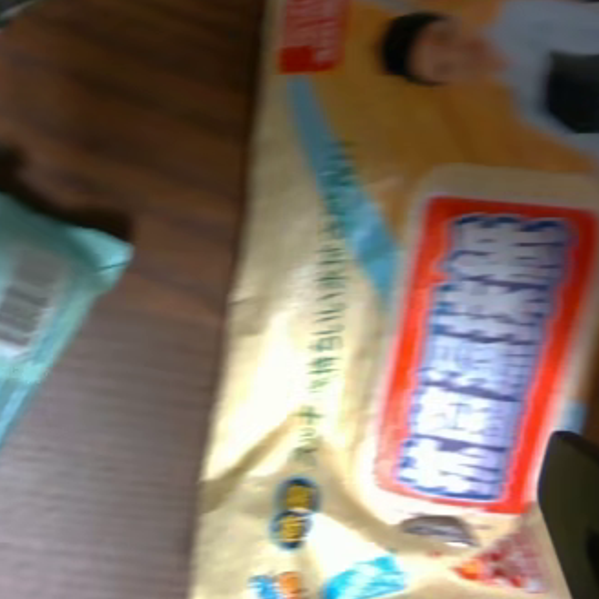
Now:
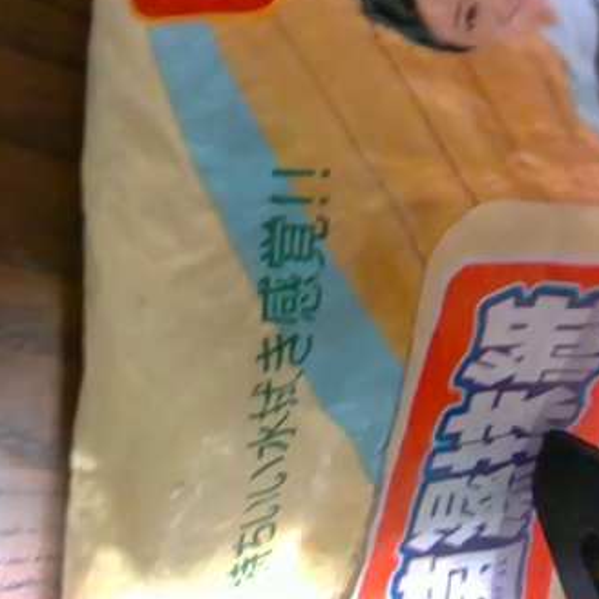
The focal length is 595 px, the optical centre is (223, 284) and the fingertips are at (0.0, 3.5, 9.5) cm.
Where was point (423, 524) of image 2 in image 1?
[434, 363]
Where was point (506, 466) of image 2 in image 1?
[499, 342]
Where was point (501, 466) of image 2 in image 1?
[494, 340]
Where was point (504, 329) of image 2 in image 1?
[476, 241]
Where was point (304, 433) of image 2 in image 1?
[354, 281]
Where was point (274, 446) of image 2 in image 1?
[336, 284]
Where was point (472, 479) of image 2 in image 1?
[470, 342]
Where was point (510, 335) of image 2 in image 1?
[481, 245]
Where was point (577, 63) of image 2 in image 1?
[525, 89]
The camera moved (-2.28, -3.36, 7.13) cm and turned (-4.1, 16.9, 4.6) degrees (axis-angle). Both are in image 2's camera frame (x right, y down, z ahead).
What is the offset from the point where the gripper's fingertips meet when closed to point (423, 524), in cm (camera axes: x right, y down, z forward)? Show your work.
Same point in image 1: (434, 363)
Lens distortion: small
Without the rotation = (434, 363) rotated by (4.1, -16.9, -4.6) degrees = (253, 307)
Shift in y = 307 - 524 = -217 px
Pixels from centre = 307 - 284 = 23 px
Depth = (focal length * move down - pixels from centre * move ahead) / shift = (595 * (-3.36) - 23 * 7.13) / (-217) = (-1999.2 - 163.99) / (-217) = -2163.19 / (-217) = 10.0 cm
Right of the camera = (x - centre x) * depth / focal length = (423 - 223) * 10.0 / 595 = 3.4 cm
Down from the camera = (y - centre y) * depth / focal length = (524 - 284) * 10.0 / 595 = 4.0 cm
From the fingertips = (right, down, depth) - fingertips = (3.4, 4.0, 10.0) - (0.0, 3.5, 9.5) = (3.4, 0.5, 0.5) cm
Would the fingertips close on that exact spot? maybe
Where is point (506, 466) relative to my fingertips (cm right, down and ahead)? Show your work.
Same point in image 1: (499, 342)
Lens distortion: small
Without the rotation = (499, 342) rotated by (4.1, -16.9, -4.6) degrees = (308, 282)
Shift in x = 308 - 506 = -198 px
Pixels from centre = 308 - 223 = 85 px
Depth = (focal length * move right - pixels from centre * move ahead) / shift = (595 * (-2.28) - 85 * 7.13) / (-198) = (-1356.6 - 606.05) / (-198) = -1962.65 / (-198) = 9.9 cm
Right of the camera = (x - centre x) * depth / focal length = (506 - 223) * 9.9 / 595 = 4.7 cm
Down from the camera = (y - centre y) * depth / focal length = (466 - 284) * 9.9 / 595 = 3.0 cm
From the fingertips = (right, down, depth) - fingertips = (4.7, 3.0, 9.9) - (0.0, 3.5, 9.5) = (4.7, -0.5, 0.4) cm
Would the fingertips close on that exact spot? maybe
